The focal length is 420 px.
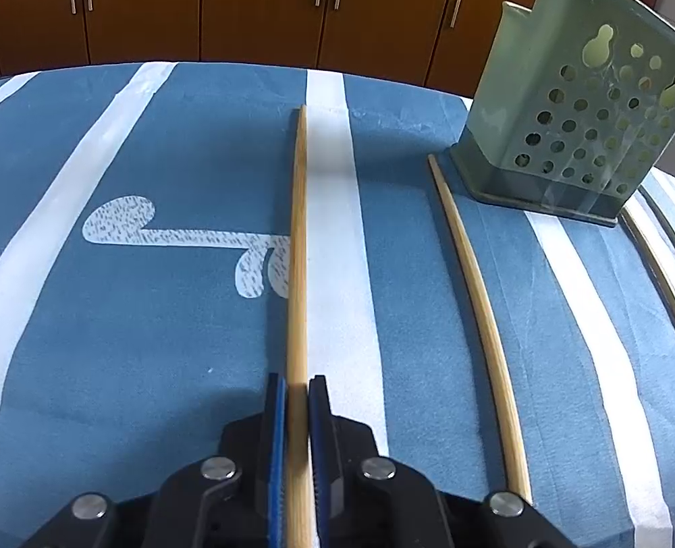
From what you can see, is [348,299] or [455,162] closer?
[348,299]

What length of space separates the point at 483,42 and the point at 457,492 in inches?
59.23

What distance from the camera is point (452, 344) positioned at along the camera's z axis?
6.27 inches

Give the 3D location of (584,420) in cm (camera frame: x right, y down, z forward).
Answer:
(10.7, 6.0, 14.6)

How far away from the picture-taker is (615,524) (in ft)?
0.377

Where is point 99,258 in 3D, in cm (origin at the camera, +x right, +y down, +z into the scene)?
(-9.9, -0.7, 15.3)

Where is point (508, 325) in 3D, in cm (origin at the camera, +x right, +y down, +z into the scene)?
(7.6, 2.2, 17.2)

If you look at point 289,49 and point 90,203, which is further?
point 289,49

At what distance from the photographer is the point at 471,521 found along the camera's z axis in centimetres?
6.5

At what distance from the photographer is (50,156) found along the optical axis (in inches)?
7.57

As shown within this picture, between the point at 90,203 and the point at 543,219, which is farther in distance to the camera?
the point at 543,219

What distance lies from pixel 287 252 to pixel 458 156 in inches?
5.56

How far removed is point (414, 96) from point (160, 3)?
3.746 ft

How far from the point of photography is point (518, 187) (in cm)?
22.7

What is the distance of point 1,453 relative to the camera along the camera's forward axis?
0.304 ft

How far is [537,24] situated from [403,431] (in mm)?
191

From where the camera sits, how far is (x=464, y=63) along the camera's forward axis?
1.301 meters

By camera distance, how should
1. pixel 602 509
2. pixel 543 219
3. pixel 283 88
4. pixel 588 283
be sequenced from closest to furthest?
1. pixel 602 509
2. pixel 588 283
3. pixel 543 219
4. pixel 283 88

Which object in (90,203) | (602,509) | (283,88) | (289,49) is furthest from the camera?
(289,49)

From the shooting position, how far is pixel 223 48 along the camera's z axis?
45.94 inches

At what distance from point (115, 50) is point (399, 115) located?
4.156 feet

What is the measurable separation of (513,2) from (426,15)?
0.330 metres

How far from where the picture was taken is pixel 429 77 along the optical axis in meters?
1.337
